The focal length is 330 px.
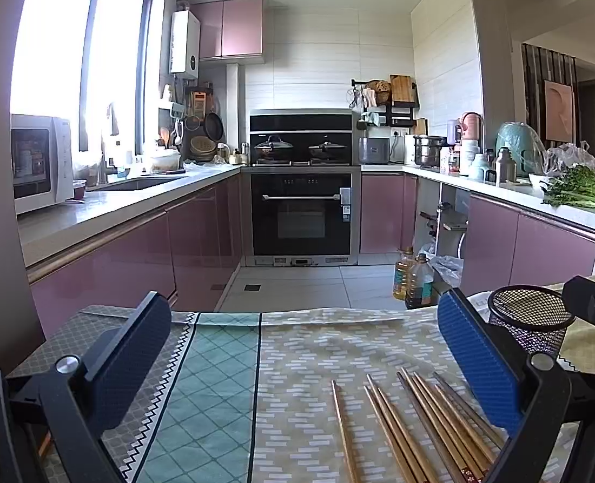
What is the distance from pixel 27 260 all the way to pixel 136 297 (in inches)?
17.48

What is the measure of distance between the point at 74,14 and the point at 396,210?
2538 mm

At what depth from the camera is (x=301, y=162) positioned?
8.304 feet

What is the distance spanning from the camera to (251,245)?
2.58 m

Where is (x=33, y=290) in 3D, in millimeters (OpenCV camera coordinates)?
(-450, 101, 434)

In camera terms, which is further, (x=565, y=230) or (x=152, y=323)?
(x=565, y=230)

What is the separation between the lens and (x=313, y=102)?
9.133 feet

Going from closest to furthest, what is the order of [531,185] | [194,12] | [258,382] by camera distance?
[258,382] < [531,185] < [194,12]

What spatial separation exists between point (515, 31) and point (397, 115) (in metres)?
1.79

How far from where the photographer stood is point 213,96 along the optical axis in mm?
2719

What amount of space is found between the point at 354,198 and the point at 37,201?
2126 millimetres

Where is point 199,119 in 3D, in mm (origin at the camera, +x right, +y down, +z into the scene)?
(-854, -1031, 2642)

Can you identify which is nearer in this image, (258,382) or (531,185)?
(258,382)

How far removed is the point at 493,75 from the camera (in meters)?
1.57

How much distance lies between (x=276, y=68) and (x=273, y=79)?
0.11m

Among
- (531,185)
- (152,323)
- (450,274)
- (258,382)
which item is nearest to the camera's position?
(152,323)

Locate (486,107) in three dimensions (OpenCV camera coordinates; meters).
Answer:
(1.122, -0.764, 1.624)

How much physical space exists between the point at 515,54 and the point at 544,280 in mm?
3162

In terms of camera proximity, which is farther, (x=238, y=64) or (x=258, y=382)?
(x=238, y=64)

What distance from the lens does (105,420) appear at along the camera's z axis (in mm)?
65

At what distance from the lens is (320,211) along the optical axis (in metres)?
2.50

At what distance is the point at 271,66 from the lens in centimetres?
269.4

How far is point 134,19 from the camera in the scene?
5.876 feet
